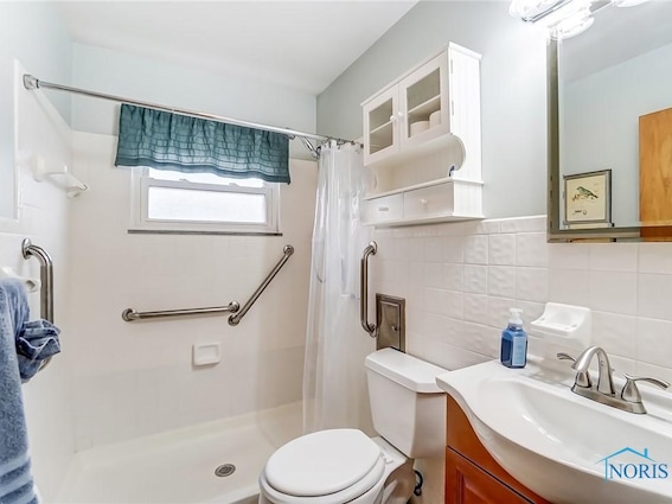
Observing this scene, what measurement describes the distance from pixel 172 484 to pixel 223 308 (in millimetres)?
907

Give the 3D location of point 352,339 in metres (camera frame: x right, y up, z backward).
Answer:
(0.09, -0.47, -1.78)

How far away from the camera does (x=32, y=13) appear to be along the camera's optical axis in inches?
52.4

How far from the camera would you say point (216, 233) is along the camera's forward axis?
2.12 meters

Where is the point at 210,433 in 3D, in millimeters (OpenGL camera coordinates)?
(-758, -1101, -2071)

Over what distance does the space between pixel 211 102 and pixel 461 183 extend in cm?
174

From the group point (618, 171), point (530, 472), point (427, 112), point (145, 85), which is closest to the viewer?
point (530, 472)

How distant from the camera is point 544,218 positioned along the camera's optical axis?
1002 millimetres

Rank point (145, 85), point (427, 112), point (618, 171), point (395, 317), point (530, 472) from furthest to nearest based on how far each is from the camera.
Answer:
point (145, 85), point (395, 317), point (427, 112), point (618, 171), point (530, 472)

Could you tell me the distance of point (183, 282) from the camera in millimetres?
2039

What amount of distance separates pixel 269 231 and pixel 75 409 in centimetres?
141

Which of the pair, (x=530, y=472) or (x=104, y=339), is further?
(x=104, y=339)

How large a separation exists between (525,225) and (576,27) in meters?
0.58

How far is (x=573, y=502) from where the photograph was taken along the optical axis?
1.96 ft

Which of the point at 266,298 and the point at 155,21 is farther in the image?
the point at 266,298

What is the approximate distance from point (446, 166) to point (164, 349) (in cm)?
184

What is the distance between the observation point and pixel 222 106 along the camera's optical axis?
2.20 m

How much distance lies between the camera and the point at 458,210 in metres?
1.17

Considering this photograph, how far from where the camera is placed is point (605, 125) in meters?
0.88

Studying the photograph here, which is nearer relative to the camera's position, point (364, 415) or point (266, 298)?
point (364, 415)

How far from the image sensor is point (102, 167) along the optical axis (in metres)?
1.88

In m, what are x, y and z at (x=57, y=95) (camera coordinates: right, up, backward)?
(-1.30, 0.73, -1.63)

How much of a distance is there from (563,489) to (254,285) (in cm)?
190
